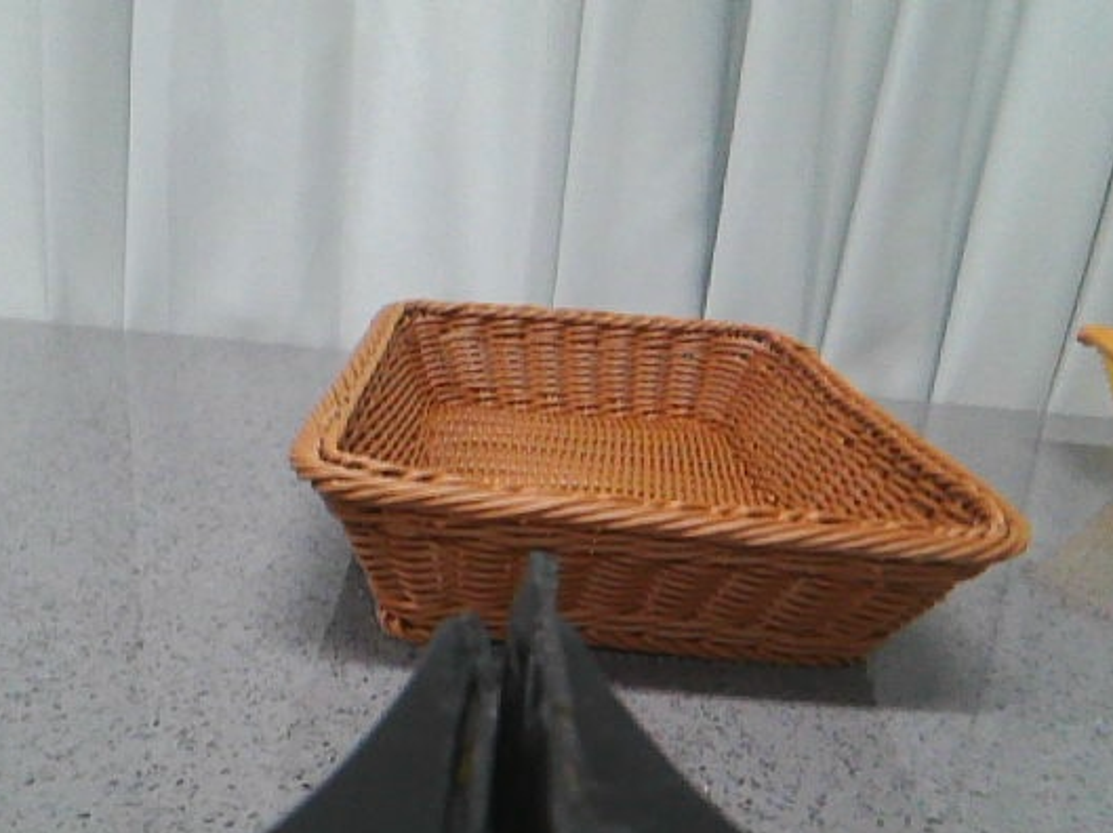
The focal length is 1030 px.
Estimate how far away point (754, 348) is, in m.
0.615
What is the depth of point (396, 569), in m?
0.334
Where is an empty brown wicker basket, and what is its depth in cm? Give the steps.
Location: (651, 552)
Edge pixels: (292, 464), (1013, 507)
Apparent span = √((1013 - 292)² + (507 - 464)²) = 722 px
True span ≈ 23.8 cm
Distance = focal length × true span / apparent span = 1030 × 23.8 / 722 = 34.0 cm
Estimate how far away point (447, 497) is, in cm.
30.6
